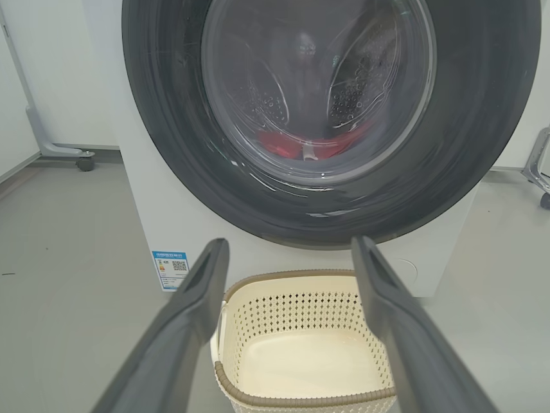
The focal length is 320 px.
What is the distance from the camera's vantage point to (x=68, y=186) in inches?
40.00

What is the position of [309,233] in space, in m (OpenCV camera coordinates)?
(0.052, 0.040, 0.459)

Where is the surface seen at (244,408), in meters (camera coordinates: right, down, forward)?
(-0.032, 0.219, 0.349)

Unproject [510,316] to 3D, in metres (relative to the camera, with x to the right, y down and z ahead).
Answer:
(0.472, 0.220, 0.612)

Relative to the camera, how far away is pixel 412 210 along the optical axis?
1.352ft

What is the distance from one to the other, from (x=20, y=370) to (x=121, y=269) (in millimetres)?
244

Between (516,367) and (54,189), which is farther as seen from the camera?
(54,189)

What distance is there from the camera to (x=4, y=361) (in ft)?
1.773

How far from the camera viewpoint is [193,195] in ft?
1.655

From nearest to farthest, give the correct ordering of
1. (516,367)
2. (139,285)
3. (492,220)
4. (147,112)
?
(147,112)
(516,367)
(139,285)
(492,220)

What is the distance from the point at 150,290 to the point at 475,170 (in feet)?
2.043

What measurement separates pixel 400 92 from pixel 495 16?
135 mm

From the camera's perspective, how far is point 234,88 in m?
0.440

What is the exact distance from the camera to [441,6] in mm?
325

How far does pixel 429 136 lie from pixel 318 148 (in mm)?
161

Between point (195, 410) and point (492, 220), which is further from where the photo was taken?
point (492, 220)

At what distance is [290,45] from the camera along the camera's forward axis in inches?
16.55

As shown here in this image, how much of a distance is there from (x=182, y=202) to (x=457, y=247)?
0.681 meters

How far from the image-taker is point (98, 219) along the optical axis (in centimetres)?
86.9

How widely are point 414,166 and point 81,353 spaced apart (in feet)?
2.039

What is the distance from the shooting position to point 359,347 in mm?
549

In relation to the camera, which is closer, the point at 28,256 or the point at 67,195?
the point at 28,256

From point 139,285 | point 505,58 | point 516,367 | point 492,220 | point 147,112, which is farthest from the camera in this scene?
point 492,220
